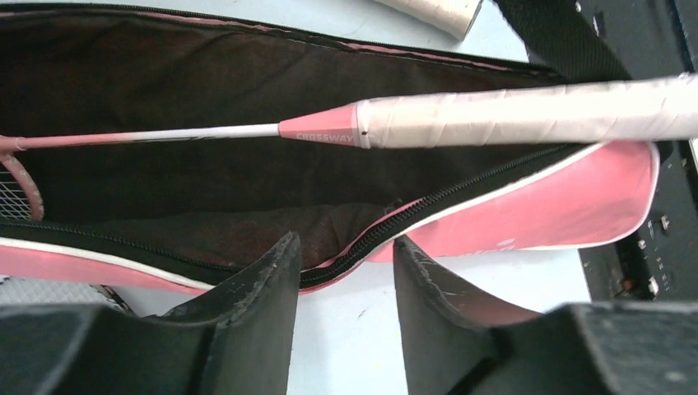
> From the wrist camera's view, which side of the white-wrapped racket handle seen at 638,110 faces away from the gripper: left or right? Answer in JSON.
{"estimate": "right"}
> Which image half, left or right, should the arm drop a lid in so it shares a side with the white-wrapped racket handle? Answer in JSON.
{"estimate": "right"}
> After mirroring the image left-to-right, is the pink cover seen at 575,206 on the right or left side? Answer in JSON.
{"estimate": "left"}
